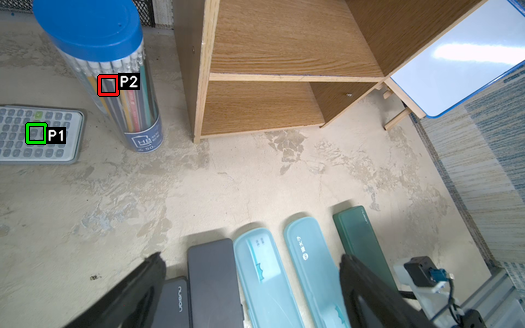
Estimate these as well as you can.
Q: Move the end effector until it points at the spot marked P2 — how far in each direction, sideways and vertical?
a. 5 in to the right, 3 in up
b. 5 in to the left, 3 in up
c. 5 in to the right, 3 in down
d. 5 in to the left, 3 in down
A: b.
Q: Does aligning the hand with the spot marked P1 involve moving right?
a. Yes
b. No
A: b.
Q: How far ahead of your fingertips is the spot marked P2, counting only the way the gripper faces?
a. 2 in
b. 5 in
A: b.
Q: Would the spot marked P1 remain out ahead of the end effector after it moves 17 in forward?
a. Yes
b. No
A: b.
